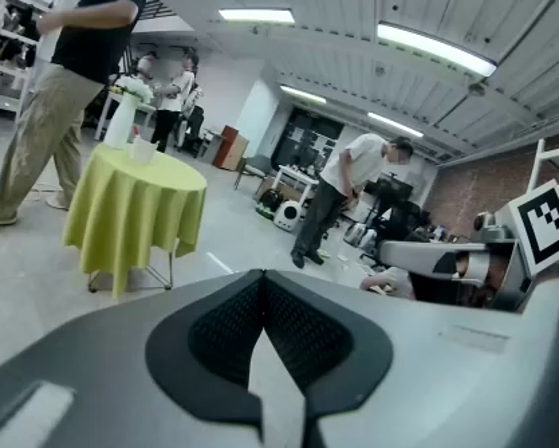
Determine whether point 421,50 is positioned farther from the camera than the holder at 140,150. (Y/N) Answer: Y
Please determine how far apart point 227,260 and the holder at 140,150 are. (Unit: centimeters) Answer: Just about 111.4 centimeters.
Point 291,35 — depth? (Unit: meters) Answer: About 2.237 meters.
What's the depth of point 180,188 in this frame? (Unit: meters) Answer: It's about 0.660 meters away.
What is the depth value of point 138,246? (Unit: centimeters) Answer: I'd say 66.2 centimeters.
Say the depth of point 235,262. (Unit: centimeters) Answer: Estimated at 162.8 centimeters.
